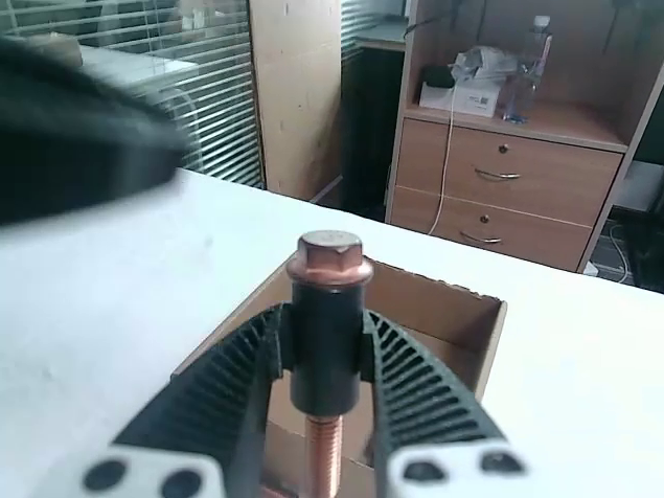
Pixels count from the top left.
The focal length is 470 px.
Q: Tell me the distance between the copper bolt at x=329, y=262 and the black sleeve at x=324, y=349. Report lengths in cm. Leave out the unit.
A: 2.5
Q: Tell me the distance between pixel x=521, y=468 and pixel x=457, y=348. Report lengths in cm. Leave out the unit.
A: 31.1
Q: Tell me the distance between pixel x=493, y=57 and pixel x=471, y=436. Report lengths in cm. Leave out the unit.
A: 157.3
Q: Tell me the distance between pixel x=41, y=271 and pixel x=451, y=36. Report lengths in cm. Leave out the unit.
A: 151.1
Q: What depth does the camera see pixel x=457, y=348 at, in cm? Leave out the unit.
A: 37.3
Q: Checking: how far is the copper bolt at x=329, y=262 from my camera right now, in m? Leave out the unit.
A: 0.117
